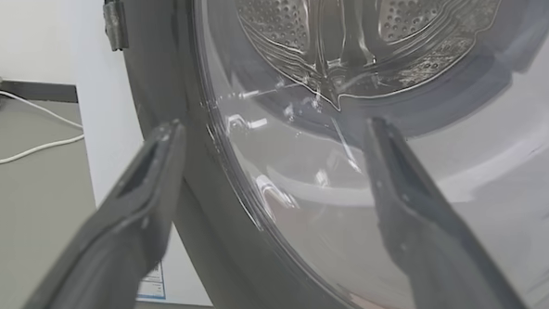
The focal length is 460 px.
| camera proximity point (57, 135) vs point (67, 196) | point (67, 196) |
| camera range to point (23, 69) | 1.138 m |
| nearer of point (109, 96) and point (20, 3) | point (109, 96) |
| point (31, 265) depth value | 0.761 m |
| point (77, 156) distance from viewpoint | 1.000 m |
| distance from point (67, 196) to point (57, 135) | 0.235 m |
